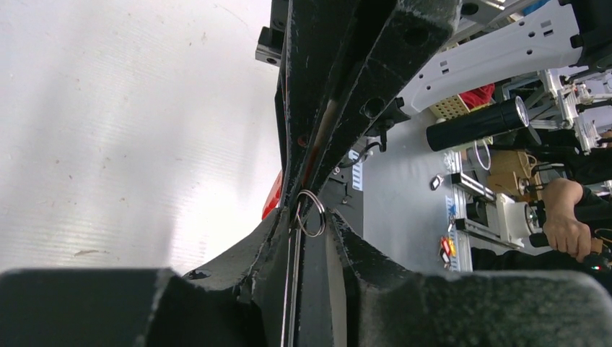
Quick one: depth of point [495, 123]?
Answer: 67.8 cm
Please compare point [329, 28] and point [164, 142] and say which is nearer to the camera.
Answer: Point [329, 28]
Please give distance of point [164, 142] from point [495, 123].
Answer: 65.9 cm
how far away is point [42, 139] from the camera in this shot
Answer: 27.6 cm
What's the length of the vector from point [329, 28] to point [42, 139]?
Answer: 30.4 cm
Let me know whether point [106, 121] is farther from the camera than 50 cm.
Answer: No
